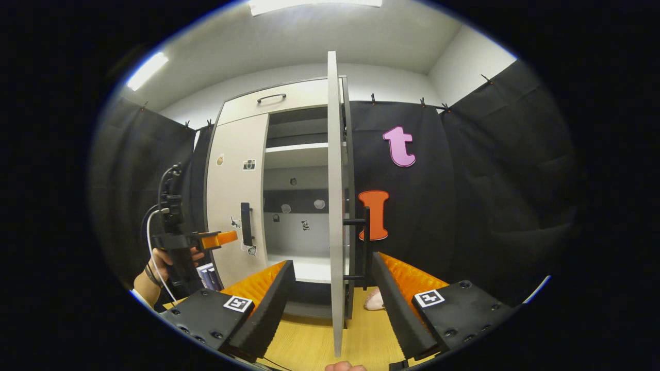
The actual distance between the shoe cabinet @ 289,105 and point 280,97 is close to 7.3 cm.
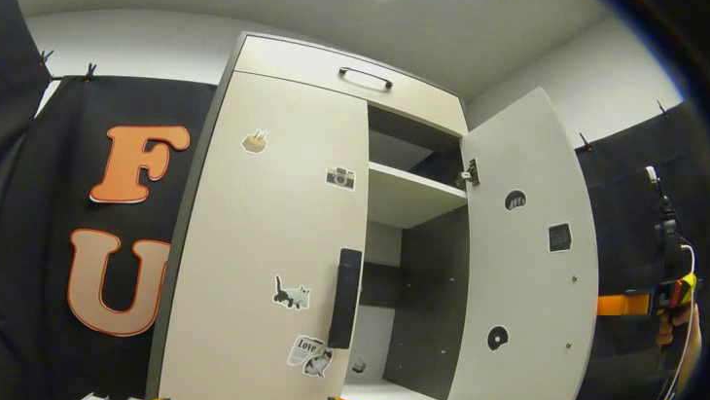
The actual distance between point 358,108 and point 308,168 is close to 20.1 cm.
